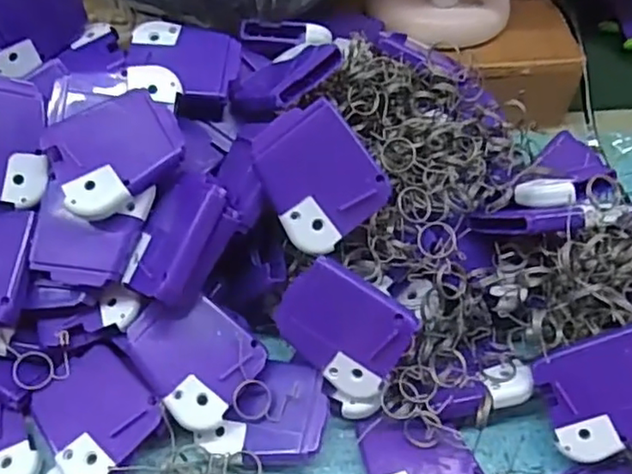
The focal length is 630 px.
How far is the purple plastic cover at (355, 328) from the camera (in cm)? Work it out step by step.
Opposite edges: (288, 286), (396, 364)
True size: about 6.4 cm
Apparent size = sqrt((396 - 288)^2 + (364 - 286)^2) = 133 px
Depth = focal length * true size / apparent size = 630 * 6.4 / 133 = 30.3 cm
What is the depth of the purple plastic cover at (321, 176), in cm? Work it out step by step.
Opposite edges: (271, 121), (353, 230)
True size: about 6.3 cm
Apparent size = sqrt((353 - 271)^2 + (230 - 121)^2) = 136 px
Depth = focal length * true size / apparent size = 630 * 6.3 / 136 = 29.2 cm
